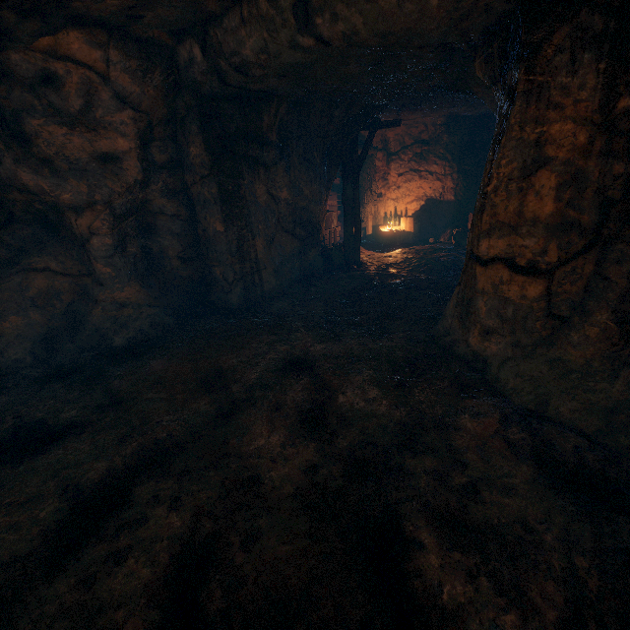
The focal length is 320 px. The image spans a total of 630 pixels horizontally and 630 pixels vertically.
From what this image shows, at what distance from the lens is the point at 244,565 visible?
2.48 metres

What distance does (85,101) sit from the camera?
17.0 feet

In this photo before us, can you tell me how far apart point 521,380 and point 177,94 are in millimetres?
7629

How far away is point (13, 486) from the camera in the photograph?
3211mm

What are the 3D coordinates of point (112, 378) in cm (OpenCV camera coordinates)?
(-331, 104, 515)

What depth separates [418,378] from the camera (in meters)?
4.63

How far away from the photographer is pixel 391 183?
1378 centimetres

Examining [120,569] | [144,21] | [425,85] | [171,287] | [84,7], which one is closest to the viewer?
[120,569]

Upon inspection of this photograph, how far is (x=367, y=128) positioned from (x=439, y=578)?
33.3 ft

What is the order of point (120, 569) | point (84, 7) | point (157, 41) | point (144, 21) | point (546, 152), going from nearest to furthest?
point (120, 569)
point (546, 152)
point (84, 7)
point (144, 21)
point (157, 41)

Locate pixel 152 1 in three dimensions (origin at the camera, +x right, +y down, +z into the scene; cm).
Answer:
(-222, -427, 429)

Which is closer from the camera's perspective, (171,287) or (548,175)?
(548,175)

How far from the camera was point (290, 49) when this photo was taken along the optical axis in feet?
15.8

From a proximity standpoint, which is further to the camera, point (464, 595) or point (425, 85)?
point (425, 85)

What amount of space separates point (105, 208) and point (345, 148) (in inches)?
257

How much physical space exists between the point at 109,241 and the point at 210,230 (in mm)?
1990

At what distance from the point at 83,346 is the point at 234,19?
6307mm

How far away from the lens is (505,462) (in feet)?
10.5

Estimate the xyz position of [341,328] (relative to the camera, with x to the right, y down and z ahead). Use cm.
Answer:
(53, 27, 635)

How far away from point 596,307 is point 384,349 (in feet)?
9.14

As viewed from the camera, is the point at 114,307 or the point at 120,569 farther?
the point at 114,307

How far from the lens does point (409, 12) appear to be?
3.80 meters

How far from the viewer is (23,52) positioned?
4434 millimetres
